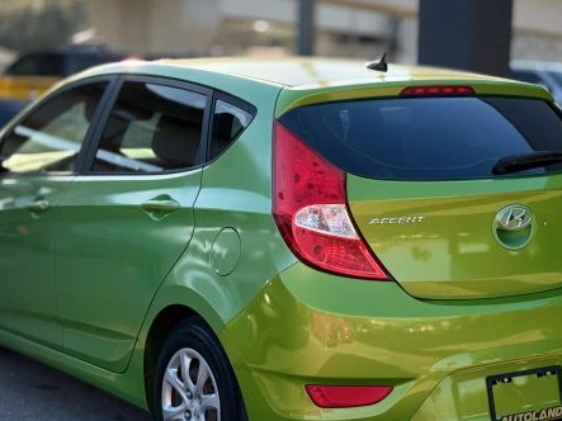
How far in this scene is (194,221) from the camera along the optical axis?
4.57 meters

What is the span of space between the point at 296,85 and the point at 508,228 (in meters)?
0.92

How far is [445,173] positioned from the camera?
434 centimetres

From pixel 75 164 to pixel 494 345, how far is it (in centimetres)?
223

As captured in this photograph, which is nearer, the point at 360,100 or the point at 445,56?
the point at 360,100

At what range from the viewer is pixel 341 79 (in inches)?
185

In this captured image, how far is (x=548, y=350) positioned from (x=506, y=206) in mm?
504

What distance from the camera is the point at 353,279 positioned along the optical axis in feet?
13.5

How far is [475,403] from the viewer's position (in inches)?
165

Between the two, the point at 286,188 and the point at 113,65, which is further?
the point at 113,65

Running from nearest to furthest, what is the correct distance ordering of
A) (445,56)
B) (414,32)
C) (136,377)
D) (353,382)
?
1. (353,382)
2. (136,377)
3. (445,56)
4. (414,32)

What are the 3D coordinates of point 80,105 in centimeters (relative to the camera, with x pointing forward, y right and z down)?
(585, -92, -48)

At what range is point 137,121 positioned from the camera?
533 centimetres

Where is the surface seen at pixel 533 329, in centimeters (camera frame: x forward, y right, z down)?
(425, 84, 40)

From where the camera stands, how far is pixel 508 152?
452 centimetres

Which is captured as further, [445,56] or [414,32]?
[414,32]

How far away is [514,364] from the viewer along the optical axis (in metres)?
4.25

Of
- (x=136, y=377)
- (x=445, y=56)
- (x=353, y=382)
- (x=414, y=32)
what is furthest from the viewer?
(x=414, y=32)

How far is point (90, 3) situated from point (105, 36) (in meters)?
1.46

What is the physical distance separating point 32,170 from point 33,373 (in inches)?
47.6

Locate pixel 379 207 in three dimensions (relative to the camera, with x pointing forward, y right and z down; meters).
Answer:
(4.15, 0.32, -0.01)

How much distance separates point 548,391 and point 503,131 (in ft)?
3.15

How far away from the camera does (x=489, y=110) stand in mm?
4696
